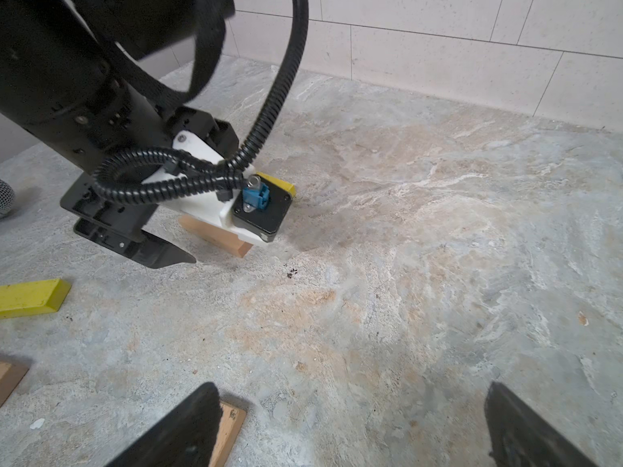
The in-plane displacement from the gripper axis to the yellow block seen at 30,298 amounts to 306 millimeters to the left and 75 millimeters down.
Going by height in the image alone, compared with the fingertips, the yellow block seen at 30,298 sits higher.
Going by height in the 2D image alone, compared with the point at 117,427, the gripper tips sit higher.
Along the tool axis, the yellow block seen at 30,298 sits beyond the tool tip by 144 millimeters.
